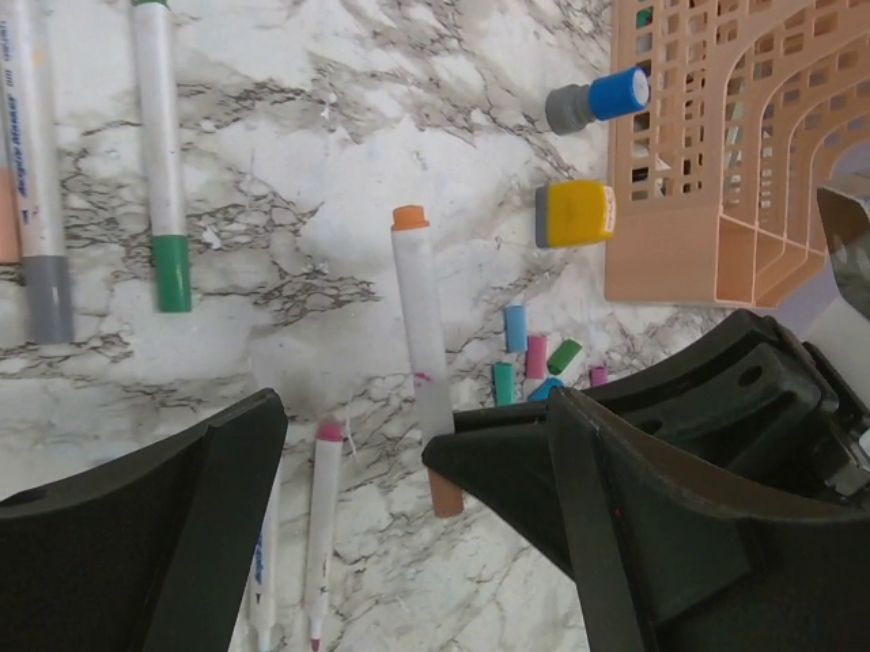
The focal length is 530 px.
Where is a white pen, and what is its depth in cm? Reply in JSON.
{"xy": [328, 448], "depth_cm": 25.9}
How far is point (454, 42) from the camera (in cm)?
31.7
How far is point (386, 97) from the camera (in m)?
0.28
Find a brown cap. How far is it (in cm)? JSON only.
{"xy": [409, 218], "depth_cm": 17.4}
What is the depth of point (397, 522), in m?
0.30
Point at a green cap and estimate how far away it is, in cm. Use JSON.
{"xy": [170, 247], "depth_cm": 20.6}
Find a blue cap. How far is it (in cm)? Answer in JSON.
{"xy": [620, 94], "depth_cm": 34.1}
